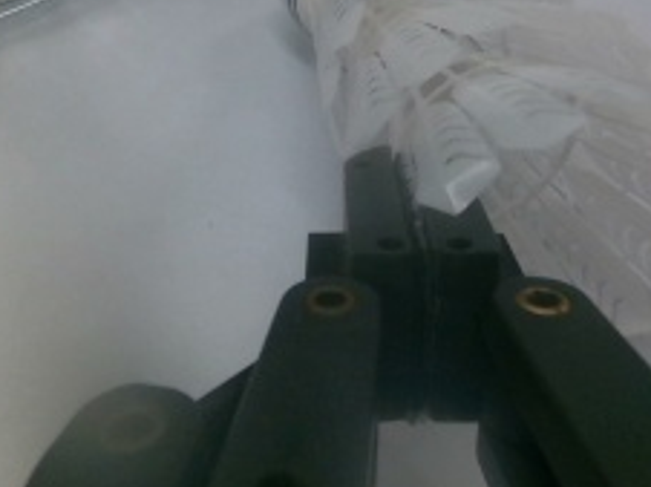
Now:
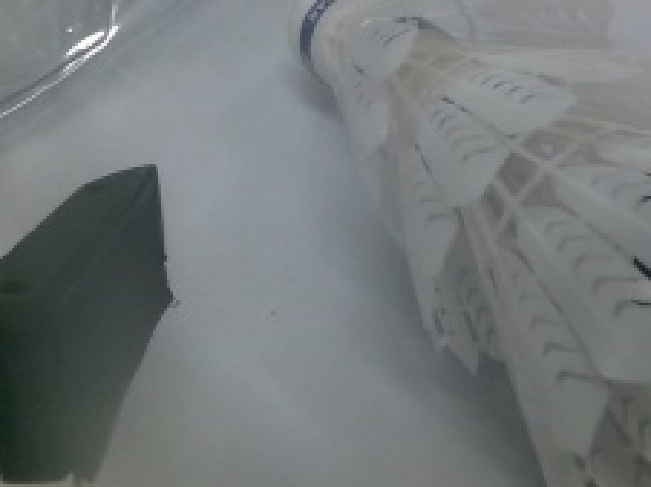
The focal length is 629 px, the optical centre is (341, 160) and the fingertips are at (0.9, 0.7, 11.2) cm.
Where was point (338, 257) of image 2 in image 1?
[282, 182]
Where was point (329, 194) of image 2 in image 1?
[287, 127]
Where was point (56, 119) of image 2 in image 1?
[49, 29]
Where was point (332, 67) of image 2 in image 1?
[306, 12]
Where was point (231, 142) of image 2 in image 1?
[207, 72]
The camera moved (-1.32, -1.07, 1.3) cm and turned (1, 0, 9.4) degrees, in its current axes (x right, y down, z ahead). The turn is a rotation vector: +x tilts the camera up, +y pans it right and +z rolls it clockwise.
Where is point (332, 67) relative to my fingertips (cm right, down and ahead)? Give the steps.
Match in image 1: (306, 12)
Lens distortion: small
With the camera's turn undone = (306, 12) rotated by (-1, 0, -9.4) degrees = (283, 31)
Shift in x = 283 − 332 = -49 px
Pixels from centre = 283 − 341 = -58 px
Depth = (focal length × move right − pixels from centre × move ahead) ÷ shift = (629 × (-1.32) − (-58) × 1.3) ÷ (-49) = (-830.28 − (-75.4)) ÷ (-49) = -754.88 ÷ (-49) = 15.4 cm
Right of the camera = (x − centre x) × depth ÷ focal length = (332 − 341) × 15.4 ÷ 629 = -0.2 cm
Down from the camera = (y − centre y) × depth ÷ focal length = (67 − 160) × 15.4 ÷ 629 = -2.3 cm
From the fingertips = (right, down, depth) − fingertips = (-0.2, -2.3, 15.4) − (0.9, 0.7, 11.2) = (-1.1, -3.0, 4.2) cm
Between the fingers? no
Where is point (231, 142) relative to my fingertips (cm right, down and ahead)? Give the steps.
Match in image 1: (207, 72)
Lens distortion: small
With the camera's turn undone = (207, 72) rotated by (-1, 0, -9.4) degrees = (196, 106)
Shift in y = 106 − 142 = -36 px
Pixels from centre = 106 − 160 = -54 px
Depth = (focal length × move down − pixels from centre × move ahead) ÷ shift = (629 × (-1.07) − (-54) × 1.3) ÷ (-36) = (-673.03 − (-70.2)) ÷ (-36) = -602.83 ÷ (-36) = 16.7 cm
Right of the camera = (x − centre x) × depth ÷ focal length = (231 − 341) × 16.7 ÷ 629 = -2.9 cm
Down from the camera = (y − centre y) × depth ÷ focal length = (142 − 160) × 16.7 ÷ 629 = -0.5 cm
From the fingertips = (right, down, depth) − fingertips = (-2.9, -0.5, 16.7) − (0.9, 0.7, 11.2) = (-3.8, -1.2, 5.5) cm
Between the fingers? no
